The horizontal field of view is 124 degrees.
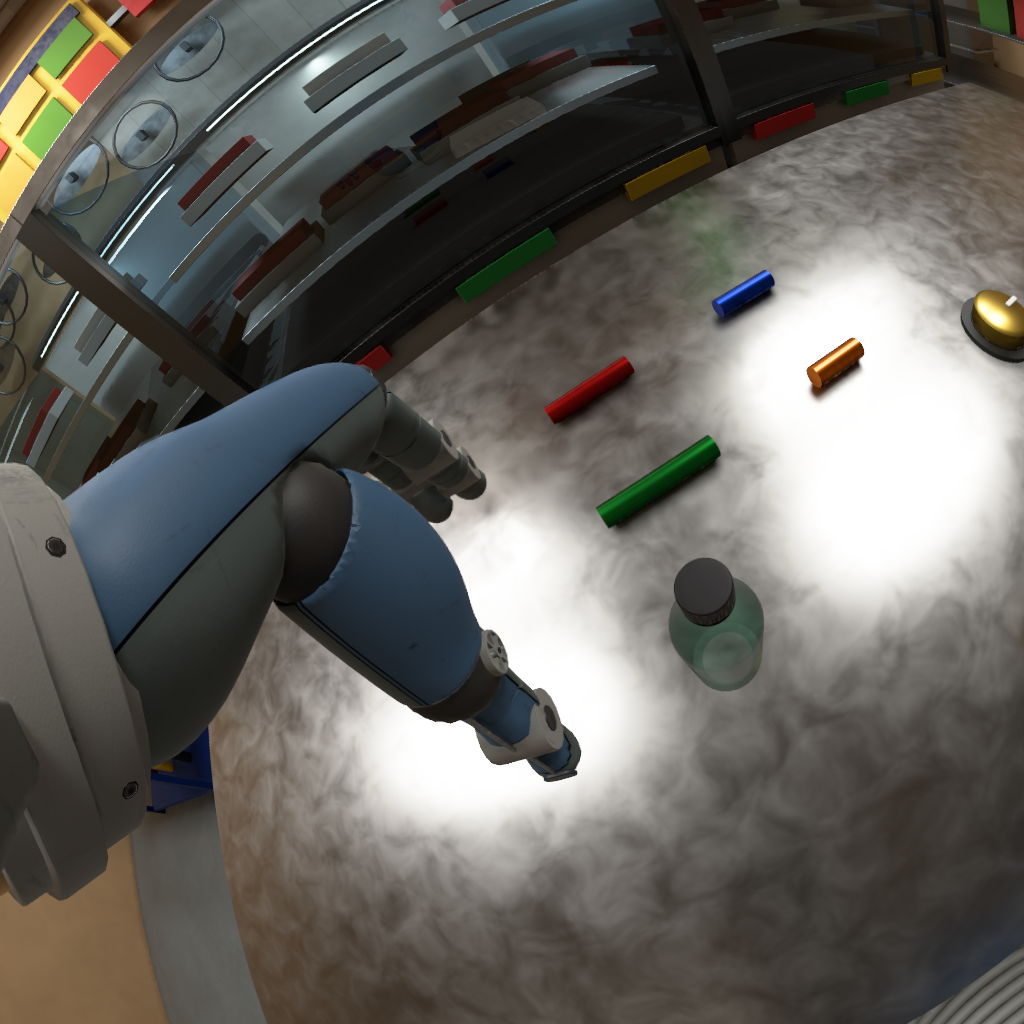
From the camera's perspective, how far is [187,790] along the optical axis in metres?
1.866

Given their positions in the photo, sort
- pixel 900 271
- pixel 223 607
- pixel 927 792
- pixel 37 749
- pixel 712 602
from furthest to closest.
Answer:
pixel 900 271 > pixel 927 792 > pixel 712 602 > pixel 223 607 > pixel 37 749

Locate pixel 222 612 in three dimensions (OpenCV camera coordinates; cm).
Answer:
(-5.4, 1.9, 7.6)

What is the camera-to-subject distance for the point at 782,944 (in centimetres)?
23.7

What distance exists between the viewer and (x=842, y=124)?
65.1 cm

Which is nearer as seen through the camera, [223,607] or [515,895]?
[223,607]

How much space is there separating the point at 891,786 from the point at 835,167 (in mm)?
1029

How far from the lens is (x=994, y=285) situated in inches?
14.26

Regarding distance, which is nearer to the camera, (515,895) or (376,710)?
(515,895)

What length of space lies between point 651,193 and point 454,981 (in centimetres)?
151.3

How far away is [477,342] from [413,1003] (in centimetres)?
101.2

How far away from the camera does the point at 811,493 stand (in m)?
0.420

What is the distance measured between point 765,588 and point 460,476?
0.316 metres

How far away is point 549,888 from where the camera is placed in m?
0.361

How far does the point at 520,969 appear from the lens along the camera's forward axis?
0.321 m

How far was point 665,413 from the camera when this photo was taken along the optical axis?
21.76 inches

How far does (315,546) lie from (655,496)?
1.438 ft

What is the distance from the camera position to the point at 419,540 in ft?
0.413

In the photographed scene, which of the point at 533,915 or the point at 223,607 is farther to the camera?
the point at 533,915

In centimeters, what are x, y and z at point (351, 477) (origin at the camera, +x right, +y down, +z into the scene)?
(-4.3, -0.9, 12.0)

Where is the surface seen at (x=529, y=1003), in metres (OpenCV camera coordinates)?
(0.018, 0.504, 0.295)

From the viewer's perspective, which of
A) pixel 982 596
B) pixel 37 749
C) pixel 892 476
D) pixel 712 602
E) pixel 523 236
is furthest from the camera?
pixel 523 236

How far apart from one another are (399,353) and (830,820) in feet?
3.901
